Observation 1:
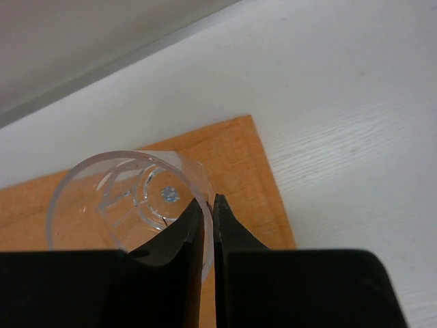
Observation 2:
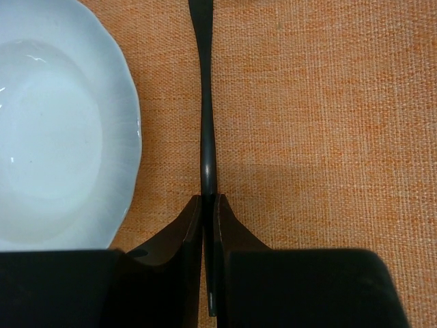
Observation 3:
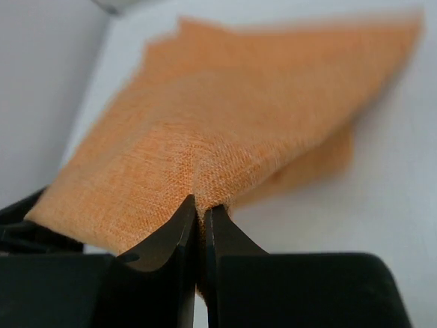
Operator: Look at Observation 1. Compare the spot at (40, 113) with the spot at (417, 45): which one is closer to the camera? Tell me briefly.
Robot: The spot at (417, 45) is closer.
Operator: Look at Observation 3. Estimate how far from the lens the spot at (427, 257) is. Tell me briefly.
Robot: 9.1 inches, roughly.
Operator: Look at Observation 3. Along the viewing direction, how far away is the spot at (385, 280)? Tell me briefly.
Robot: Roughly 1.3 inches.
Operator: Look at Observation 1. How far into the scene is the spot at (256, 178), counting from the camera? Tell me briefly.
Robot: It's 12.0 inches away.
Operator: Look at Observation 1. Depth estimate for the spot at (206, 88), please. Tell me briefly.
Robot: I'd estimate 13.6 inches.
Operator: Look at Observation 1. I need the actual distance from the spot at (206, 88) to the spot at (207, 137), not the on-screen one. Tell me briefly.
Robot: I'd say 2.7 inches.
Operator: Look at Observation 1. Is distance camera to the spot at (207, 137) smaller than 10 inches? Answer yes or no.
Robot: no
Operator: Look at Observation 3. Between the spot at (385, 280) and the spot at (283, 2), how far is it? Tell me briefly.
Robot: approx 17.2 inches
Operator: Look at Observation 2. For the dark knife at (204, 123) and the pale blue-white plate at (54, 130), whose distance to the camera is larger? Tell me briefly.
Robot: The pale blue-white plate is further.
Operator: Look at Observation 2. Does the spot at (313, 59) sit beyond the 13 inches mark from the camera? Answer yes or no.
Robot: no
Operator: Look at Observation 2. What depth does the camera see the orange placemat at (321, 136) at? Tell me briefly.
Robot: Roughly 5.5 inches from the viewpoint.
